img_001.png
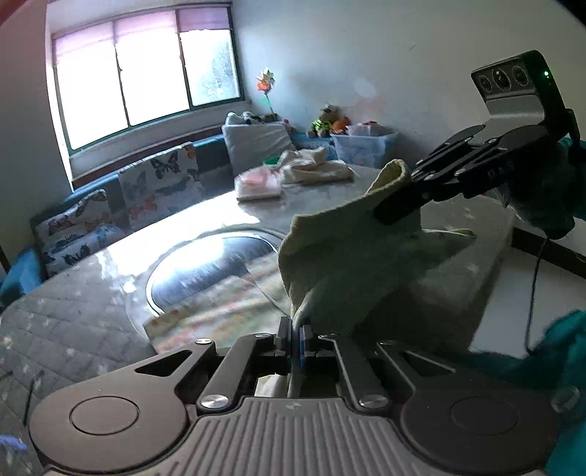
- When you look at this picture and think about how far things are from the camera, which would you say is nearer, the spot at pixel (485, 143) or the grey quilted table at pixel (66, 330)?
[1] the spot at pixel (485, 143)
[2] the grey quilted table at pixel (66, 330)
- 1
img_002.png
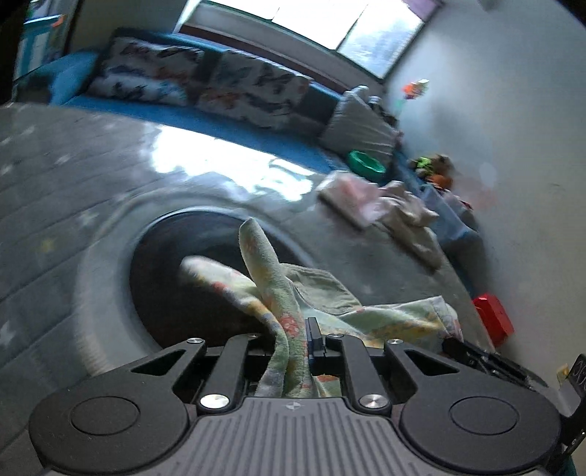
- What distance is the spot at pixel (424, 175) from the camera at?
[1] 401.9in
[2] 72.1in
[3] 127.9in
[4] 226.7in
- 2
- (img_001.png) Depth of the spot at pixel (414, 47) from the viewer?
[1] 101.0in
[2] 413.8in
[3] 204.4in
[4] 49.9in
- 4
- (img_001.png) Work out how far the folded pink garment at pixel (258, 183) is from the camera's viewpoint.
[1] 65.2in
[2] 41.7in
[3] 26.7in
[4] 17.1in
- 3
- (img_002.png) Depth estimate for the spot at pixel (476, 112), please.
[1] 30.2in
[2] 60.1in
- 2
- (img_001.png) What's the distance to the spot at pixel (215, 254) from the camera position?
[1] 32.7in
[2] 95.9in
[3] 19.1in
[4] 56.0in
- 3
